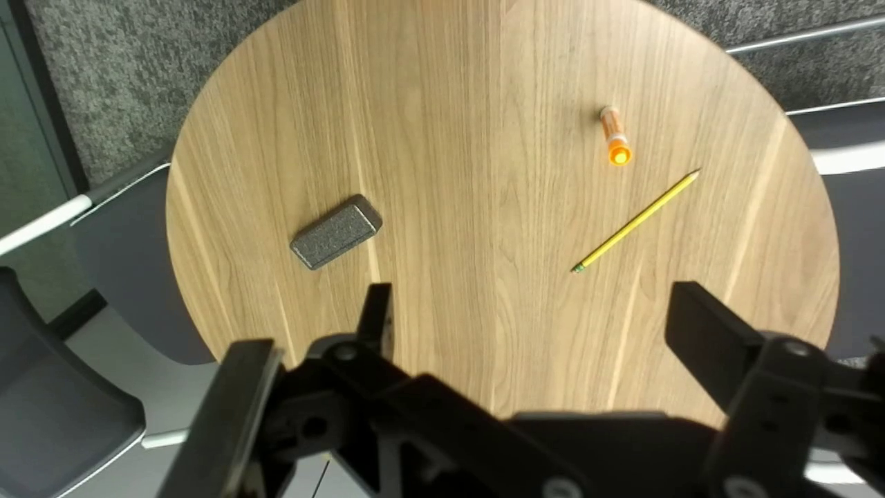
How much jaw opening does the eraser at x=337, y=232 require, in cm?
5.7cm
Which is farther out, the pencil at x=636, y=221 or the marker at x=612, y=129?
the pencil
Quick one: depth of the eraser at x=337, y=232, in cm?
65.6cm
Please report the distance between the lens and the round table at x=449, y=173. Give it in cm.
61.1cm
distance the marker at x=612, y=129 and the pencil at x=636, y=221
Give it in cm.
13.5cm
